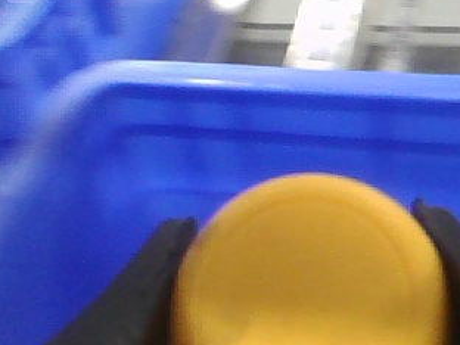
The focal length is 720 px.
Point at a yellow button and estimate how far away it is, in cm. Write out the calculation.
Pixel: (313, 305)
Opposite edges: (174, 306), (447, 306)
Span in the image = 447 − 174 = 273 px
Actual span ≈ 3.5 cm
Distance = focal length × actual span / span in the image = 720 × 3.5 / 273 = 9.2 cm
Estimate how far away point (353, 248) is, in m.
0.098
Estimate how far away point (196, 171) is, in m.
0.369
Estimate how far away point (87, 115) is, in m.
0.331
